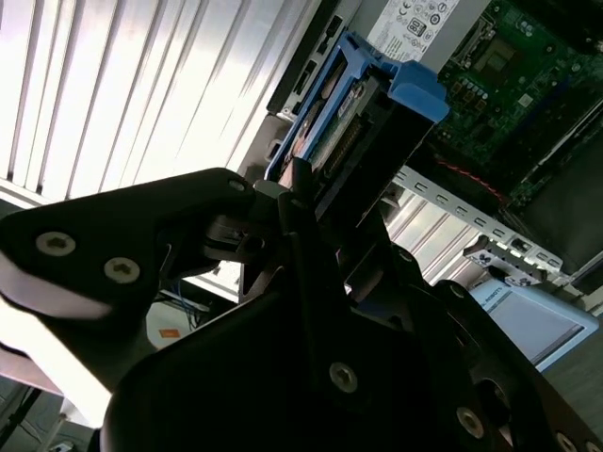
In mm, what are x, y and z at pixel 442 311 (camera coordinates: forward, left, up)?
(96, -37, -23)

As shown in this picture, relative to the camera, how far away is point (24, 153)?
1.645 ft

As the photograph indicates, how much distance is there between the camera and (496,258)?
395mm

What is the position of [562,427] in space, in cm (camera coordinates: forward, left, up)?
(8.2, -5.8, -4.5)

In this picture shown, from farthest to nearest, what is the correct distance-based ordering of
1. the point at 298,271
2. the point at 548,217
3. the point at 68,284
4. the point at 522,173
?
the point at 548,217, the point at 522,173, the point at 298,271, the point at 68,284

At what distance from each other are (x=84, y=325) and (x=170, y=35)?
1.421ft

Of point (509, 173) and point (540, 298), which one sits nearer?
point (509, 173)

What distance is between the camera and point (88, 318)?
6.5 cm

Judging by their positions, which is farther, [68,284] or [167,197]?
[167,197]

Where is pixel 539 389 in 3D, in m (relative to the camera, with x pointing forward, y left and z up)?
(0.090, -0.058, -0.041)

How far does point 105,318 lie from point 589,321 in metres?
0.717

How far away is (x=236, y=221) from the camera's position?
0.105 meters

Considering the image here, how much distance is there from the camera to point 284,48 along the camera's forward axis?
1.374 feet

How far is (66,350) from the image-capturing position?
0.063 meters

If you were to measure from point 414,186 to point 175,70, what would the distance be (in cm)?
31.1

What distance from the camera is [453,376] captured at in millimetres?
77

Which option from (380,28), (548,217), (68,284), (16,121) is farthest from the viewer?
(16,121)

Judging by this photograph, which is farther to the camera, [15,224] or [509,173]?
[509,173]

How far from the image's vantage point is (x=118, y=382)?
6.2 centimetres

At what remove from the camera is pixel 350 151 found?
0.132m

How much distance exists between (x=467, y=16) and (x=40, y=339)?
30.5 centimetres

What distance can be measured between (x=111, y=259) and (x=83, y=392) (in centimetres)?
2.4
